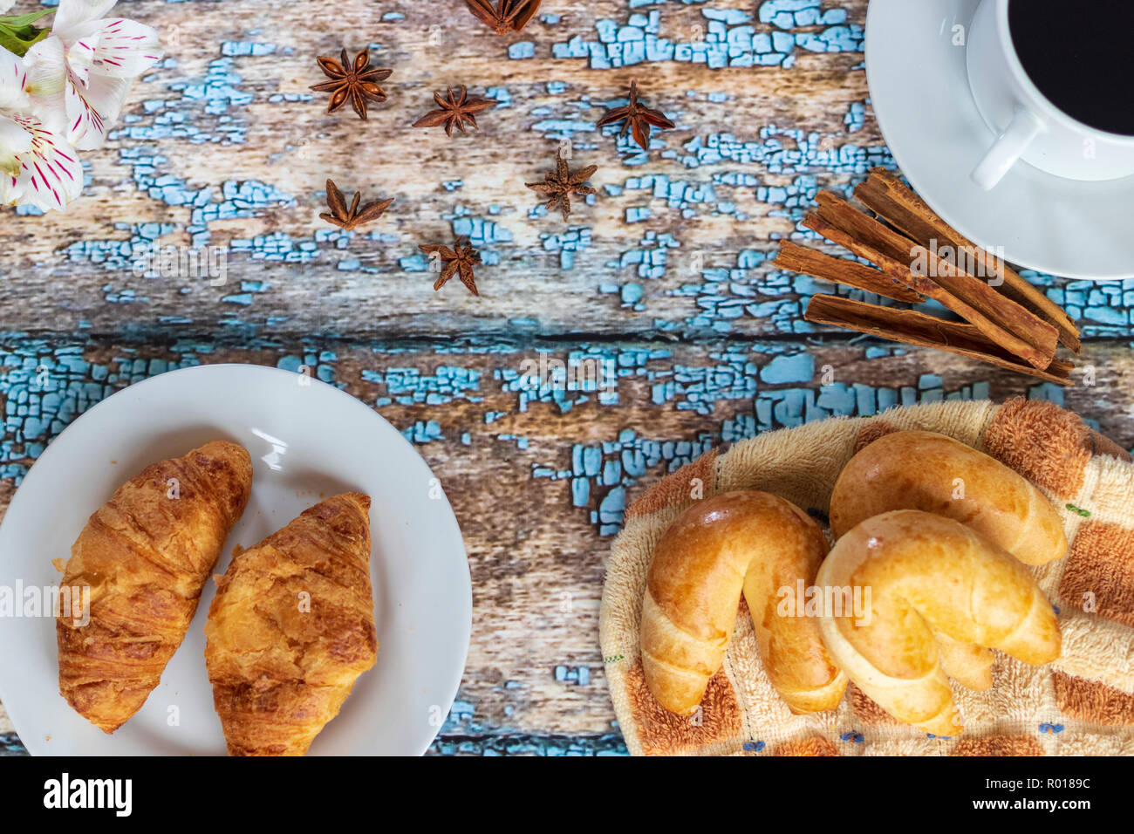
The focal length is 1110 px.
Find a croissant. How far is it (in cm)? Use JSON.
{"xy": [146, 577], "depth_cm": 36.1}
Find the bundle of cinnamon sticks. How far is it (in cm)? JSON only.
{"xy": [925, 277], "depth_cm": 38.9}
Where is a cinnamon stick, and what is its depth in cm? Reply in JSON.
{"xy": [925, 334], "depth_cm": 39.3}
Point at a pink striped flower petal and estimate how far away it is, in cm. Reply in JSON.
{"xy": [94, 109], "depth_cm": 32.5}
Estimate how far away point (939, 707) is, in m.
0.348
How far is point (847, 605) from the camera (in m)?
0.335
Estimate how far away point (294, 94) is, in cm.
40.4
